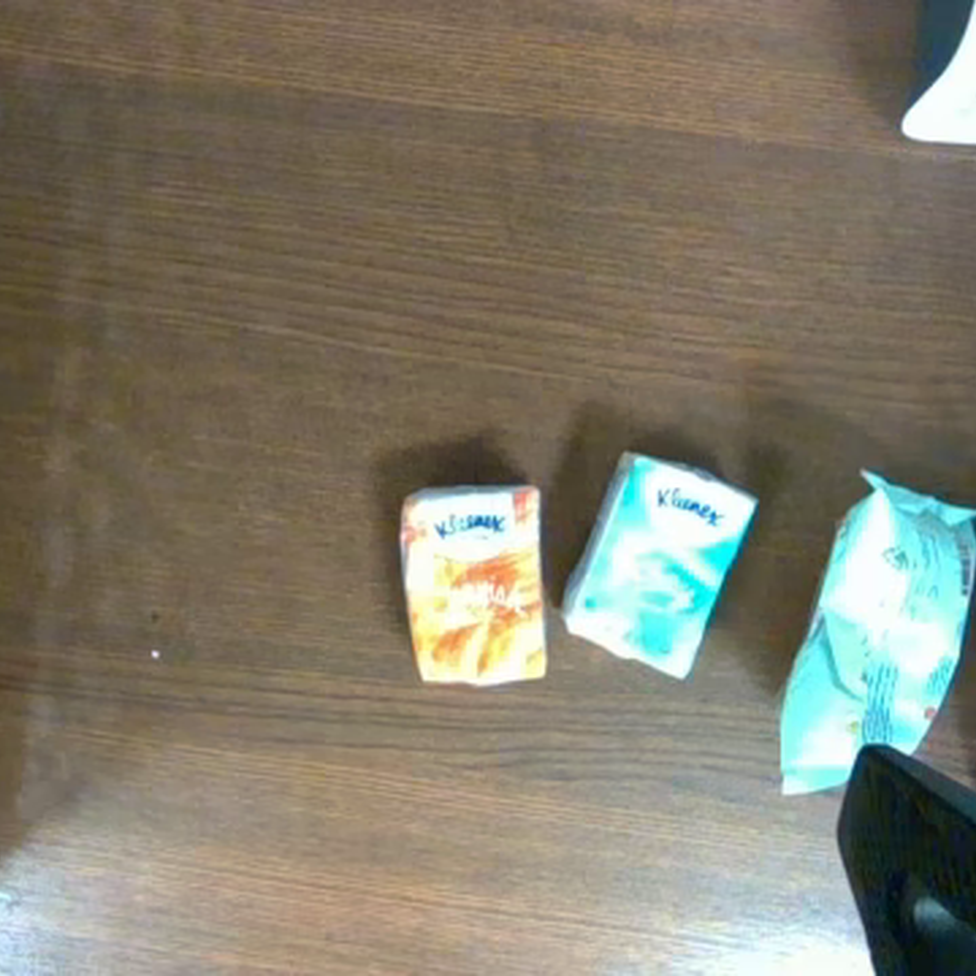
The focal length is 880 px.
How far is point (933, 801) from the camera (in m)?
0.08
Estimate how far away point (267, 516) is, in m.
0.38
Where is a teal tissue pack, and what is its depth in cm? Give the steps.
Pixel: (673, 516)
Opposite edges: (618, 655), (693, 469)
Span in the image = sqrt((693 - 618)**2 + (655 - 469)**2) = 201 px
Real span ~ 7.8 cm
Distance from the camera = focal length * real span / span in the image = 880 * 7.8 / 201 = 34.1 cm
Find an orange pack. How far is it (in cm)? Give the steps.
Pixel: (470, 527)
Opposite edges: (468, 490), (478, 685)
Span in the image = sqrt((478 - 468)**2 + (685 - 490)**2) = 195 px
Real span ~ 7.8 cm
Distance from the camera = focal length * real span / span in the image = 880 * 7.8 / 195 = 35.2 cm
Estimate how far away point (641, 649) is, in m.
0.34
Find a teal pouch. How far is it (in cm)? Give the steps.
Pixel: (879, 654)
Opposite edges: (835, 784), (929, 498)
Span in the image = sqrt((929 - 835)**2 + (784 - 498)**2) = 301 px
Real span ~ 11.3 cm
Distance from the camera = focal length * real span / span in the image = 880 * 11.3 / 301 = 33.0 cm
